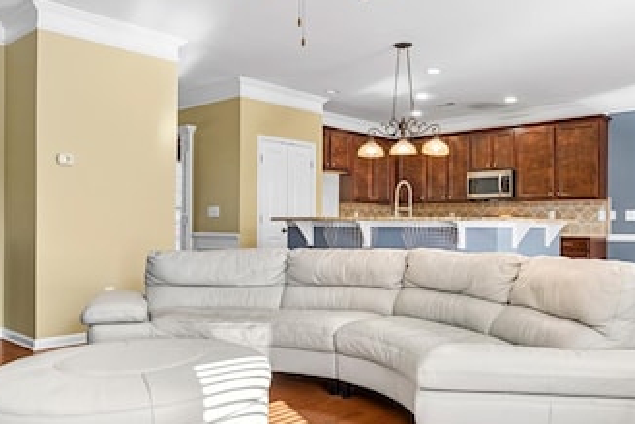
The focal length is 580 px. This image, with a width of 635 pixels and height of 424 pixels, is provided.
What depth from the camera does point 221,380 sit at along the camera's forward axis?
7.24 ft

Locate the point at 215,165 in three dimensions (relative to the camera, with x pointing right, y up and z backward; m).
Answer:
(-1.14, 0.55, -7.08)

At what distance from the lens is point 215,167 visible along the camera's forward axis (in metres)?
7.08

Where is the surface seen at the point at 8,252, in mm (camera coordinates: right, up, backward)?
(-2509, -338, -5277)

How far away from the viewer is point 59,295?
492cm

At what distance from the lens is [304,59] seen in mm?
5753

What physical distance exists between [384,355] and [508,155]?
5597 millimetres

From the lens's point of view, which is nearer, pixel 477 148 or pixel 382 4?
pixel 382 4

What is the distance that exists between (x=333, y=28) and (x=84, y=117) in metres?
2.16

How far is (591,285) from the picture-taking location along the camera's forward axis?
2429mm

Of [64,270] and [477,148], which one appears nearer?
[64,270]

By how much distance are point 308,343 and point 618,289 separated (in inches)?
73.9

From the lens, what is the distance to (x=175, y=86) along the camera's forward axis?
218 inches

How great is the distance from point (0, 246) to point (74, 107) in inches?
54.6

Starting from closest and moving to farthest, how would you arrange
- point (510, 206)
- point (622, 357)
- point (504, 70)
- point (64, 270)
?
point (622, 357) < point (64, 270) < point (504, 70) < point (510, 206)

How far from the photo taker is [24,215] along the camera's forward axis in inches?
198

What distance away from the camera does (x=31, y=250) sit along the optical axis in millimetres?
4881

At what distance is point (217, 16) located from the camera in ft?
15.6

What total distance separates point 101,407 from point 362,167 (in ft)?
23.2

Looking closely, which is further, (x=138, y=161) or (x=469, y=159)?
(x=469, y=159)

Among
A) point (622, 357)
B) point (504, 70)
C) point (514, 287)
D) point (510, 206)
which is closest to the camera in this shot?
point (622, 357)

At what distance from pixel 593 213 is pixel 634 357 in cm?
579

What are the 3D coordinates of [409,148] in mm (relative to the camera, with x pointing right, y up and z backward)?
(912, 615, -5495)
